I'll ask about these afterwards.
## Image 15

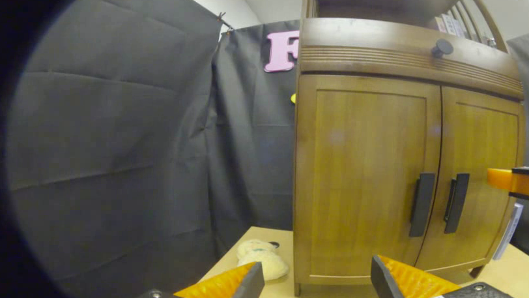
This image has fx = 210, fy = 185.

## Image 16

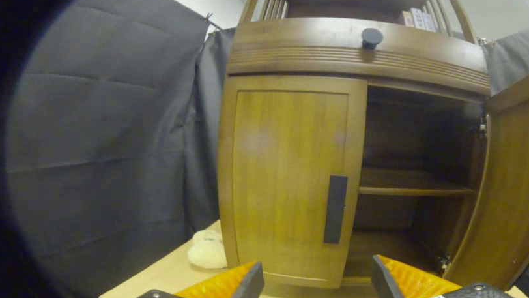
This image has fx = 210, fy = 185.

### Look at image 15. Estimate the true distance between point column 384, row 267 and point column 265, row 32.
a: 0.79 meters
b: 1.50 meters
b

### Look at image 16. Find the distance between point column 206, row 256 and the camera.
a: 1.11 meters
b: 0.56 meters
b

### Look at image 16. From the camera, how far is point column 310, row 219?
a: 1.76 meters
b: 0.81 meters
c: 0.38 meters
c

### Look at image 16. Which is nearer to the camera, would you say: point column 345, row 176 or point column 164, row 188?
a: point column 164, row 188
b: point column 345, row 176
b

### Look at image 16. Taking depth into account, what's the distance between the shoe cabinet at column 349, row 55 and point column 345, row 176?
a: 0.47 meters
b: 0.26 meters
b

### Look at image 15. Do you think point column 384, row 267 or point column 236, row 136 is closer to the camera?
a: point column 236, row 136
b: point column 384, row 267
b

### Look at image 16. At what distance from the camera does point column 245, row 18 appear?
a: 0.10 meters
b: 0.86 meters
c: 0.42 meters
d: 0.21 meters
c

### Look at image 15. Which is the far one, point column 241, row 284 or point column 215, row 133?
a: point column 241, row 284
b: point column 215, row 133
b

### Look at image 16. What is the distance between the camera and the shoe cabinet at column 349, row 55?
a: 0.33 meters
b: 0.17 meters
a

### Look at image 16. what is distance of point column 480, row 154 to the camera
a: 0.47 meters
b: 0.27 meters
b

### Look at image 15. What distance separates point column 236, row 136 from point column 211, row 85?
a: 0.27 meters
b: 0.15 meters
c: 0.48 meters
c

